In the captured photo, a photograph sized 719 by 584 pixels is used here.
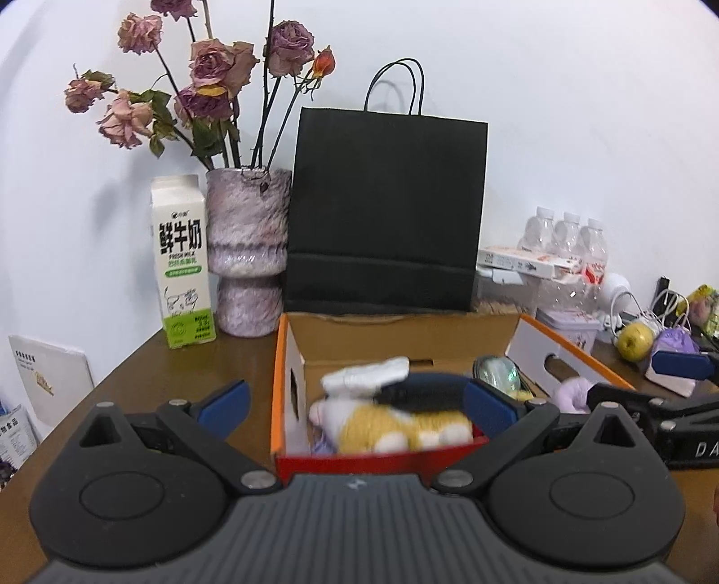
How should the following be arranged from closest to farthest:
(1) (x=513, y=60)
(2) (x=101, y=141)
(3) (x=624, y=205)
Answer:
(1) (x=513, y=60), (2) (x=101, y=141), (3) (x=624, y=205)

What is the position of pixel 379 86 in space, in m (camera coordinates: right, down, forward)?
(0.034, -0.345, 0.464)

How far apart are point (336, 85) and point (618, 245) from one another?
2.058 ft

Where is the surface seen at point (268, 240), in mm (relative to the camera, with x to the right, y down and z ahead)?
(-118, -78, 429)

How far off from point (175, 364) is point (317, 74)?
1.233 feet

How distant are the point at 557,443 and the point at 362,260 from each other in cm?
37.8

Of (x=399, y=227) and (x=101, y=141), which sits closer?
(x=399, y=227)

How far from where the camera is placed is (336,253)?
1.443ft

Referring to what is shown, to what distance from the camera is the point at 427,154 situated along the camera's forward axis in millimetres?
399

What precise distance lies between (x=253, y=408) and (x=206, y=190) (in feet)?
1.186

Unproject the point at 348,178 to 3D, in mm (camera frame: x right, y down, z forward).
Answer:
(-12, -156, 413)

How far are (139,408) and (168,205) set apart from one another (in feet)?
0.807

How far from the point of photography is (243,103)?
467 millimetres

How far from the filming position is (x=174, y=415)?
0.082 m

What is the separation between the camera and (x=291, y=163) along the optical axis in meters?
0.503

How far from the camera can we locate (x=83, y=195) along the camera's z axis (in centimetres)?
50.4

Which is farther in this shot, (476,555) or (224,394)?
(224,394)

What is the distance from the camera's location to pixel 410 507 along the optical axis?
5.1cm

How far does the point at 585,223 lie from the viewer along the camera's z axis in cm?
52.6

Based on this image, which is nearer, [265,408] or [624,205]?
[265,408]

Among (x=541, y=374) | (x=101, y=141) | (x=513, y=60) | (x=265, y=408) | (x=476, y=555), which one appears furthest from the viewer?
(x=101, y=141)

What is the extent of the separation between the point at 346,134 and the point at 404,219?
0.136 meters

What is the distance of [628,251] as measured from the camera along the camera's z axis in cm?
54.0
